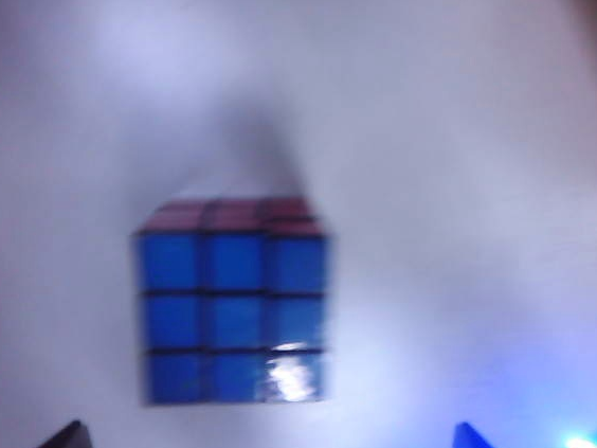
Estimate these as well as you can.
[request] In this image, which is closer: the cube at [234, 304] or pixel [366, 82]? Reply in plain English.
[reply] That would be the cube at [234, 304].
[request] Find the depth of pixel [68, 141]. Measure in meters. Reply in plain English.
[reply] Close to 0.187 meters.
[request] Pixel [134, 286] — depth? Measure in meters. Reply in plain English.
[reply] 0.203 meters from the camera.
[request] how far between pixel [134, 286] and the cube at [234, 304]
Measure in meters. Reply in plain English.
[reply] Roughly 0.072 meters.
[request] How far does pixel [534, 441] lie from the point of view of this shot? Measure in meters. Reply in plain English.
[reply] Roughly 0.239 meters from the viewpoint.
